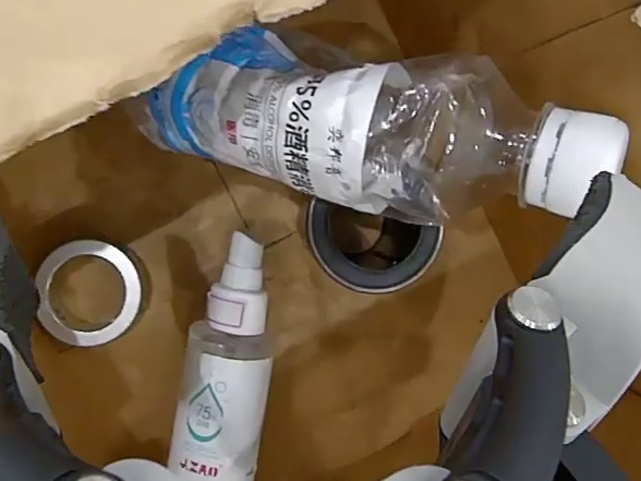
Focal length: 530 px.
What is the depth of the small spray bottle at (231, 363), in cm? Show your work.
Real size ~ 3.6 cm
Edges: (185, 357), (272, 370)
Size in pixels = sqrt((272 - 185)**2 + (370 - 357)**2) = 88 px
Depth = focal length * real size / size in pixels = 530 * 3.6 / 88 = 21.7 cm
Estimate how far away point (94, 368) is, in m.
0.247
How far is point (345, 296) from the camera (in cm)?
25.8
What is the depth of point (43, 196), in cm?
24.4
